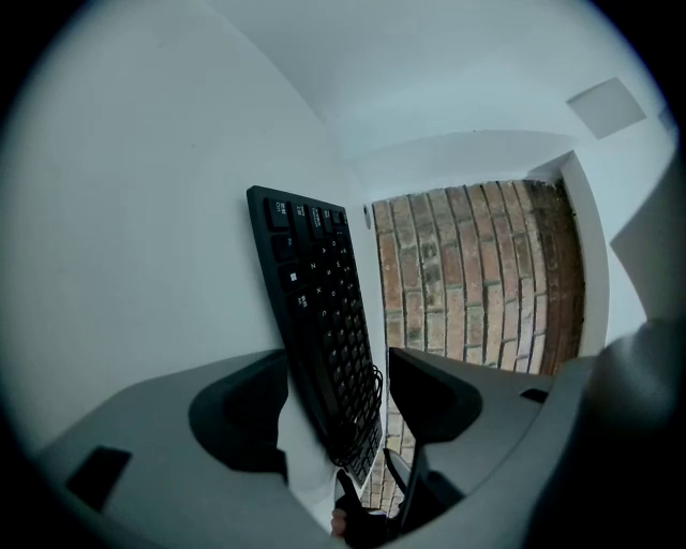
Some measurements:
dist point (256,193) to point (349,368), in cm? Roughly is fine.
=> 17 centimetres
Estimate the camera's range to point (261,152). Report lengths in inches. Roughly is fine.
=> 5 inches
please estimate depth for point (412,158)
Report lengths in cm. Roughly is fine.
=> 38 centimetres
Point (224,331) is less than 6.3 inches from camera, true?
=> yes
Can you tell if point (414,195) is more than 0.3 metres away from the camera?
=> yes
